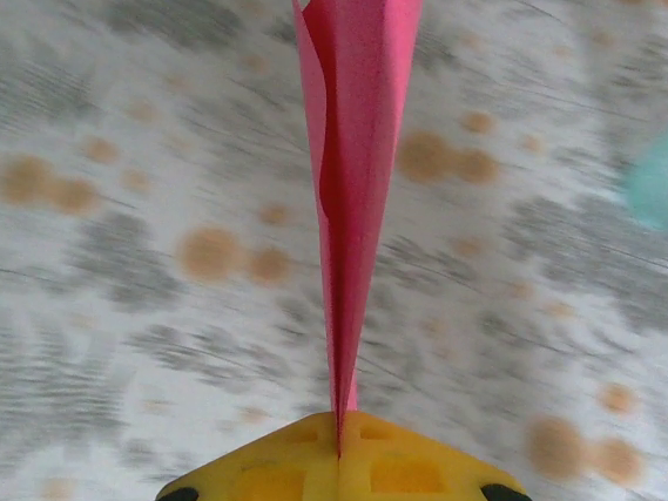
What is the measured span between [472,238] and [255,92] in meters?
0.200

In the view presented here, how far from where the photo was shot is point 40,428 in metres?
0.274

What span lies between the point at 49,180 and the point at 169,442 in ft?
0.670

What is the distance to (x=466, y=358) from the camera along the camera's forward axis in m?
0.303

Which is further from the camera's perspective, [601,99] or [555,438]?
[601,99]

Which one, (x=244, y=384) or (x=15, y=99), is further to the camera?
(x=15, y=99)

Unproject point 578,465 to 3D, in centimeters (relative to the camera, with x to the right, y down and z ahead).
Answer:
(15.5, 13.6, 28.5)

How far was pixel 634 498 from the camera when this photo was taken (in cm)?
28.1

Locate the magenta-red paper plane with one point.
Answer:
(358, 157)

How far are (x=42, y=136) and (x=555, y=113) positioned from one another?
39.7 centimetres

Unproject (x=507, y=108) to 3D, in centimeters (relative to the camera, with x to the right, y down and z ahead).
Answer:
(13.9, -11.4, 36.9)

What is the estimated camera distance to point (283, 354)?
0.297 m

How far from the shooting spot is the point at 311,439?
3.13 inches

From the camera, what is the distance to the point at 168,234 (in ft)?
1.046

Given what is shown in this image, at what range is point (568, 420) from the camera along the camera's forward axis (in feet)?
0.964

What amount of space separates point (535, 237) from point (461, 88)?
13.5 centimetres

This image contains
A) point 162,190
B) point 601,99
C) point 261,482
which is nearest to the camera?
point 261,482

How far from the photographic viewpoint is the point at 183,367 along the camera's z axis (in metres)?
0.291
